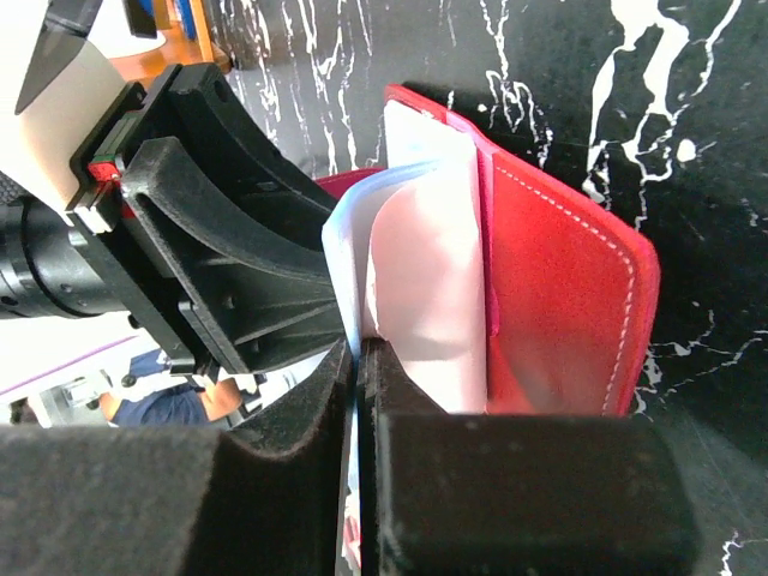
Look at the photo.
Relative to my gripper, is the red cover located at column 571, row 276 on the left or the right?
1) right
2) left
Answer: 1)
